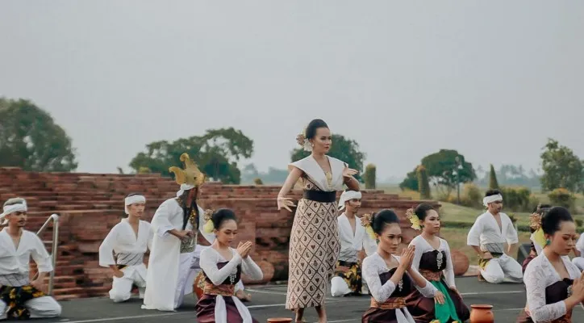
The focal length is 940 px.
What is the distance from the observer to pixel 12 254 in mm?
9383

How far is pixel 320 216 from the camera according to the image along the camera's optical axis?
7891 millimetres

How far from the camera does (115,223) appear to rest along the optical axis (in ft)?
42.6

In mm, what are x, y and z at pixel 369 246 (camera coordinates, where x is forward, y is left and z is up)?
(12266, -1000, -1105)

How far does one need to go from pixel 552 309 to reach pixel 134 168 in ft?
104

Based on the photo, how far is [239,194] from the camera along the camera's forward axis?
18.8 m

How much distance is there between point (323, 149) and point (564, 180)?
2694 cm

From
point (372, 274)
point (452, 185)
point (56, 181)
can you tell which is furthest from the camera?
point (452, 185)

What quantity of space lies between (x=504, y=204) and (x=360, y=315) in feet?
72.5

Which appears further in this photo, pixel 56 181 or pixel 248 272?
pixel 56 181

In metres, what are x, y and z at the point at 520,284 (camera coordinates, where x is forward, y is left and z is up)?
(12.98, -3.14, -1.69)

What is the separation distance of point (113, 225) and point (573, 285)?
340 inches

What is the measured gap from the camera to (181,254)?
1037 centimetres

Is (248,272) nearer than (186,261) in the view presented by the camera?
Yes

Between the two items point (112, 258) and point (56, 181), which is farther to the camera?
point (56, 181)

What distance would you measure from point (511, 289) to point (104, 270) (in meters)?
5.36

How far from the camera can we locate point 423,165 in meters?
34.4

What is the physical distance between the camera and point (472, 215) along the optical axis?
30.1 meters

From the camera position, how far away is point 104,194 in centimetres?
1677

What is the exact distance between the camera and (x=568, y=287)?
544cm

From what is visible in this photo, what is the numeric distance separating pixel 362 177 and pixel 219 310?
88.1 feet

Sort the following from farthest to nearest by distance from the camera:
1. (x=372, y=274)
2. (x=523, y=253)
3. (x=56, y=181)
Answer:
(x=56, y=181) → (x=523, y=253) → (x=372, y=274)

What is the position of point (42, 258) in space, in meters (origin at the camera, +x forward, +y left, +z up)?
(9.60, 2.54, -0.99)
